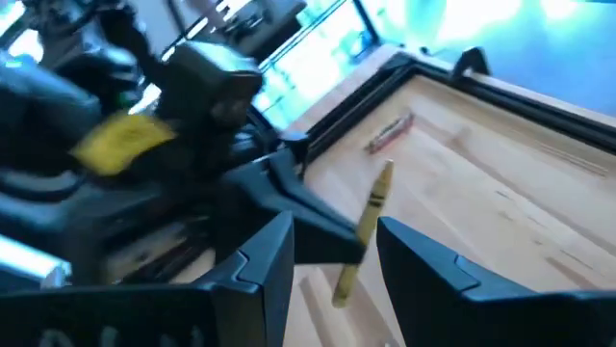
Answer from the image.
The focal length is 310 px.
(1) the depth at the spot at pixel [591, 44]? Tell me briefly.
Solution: I'd estimate 144.6 centimetres.
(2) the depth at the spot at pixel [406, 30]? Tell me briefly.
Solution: I'd estimate 248.7 centimetres.
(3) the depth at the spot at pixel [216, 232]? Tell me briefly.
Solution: I'd estimate 15.6 centimetres.
